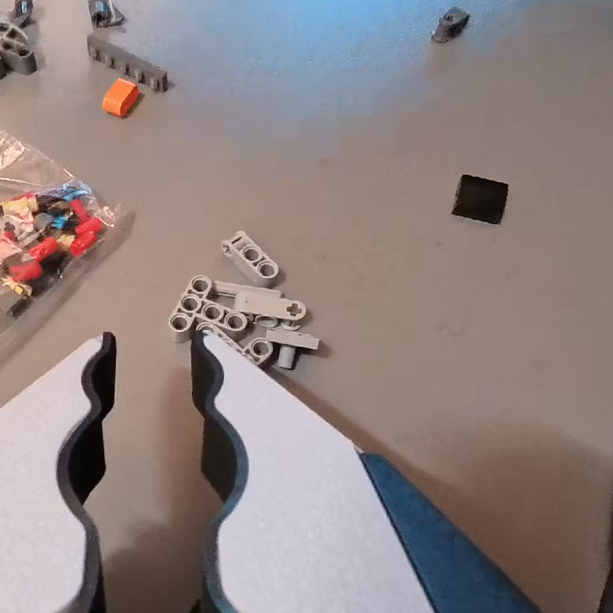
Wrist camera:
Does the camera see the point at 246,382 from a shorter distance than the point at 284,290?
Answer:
yes
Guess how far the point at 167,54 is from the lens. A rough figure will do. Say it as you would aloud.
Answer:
twenty-six centimetres
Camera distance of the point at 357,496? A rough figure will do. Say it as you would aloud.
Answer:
nine centimetres
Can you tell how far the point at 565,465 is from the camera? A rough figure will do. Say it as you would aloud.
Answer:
twenty centimetres
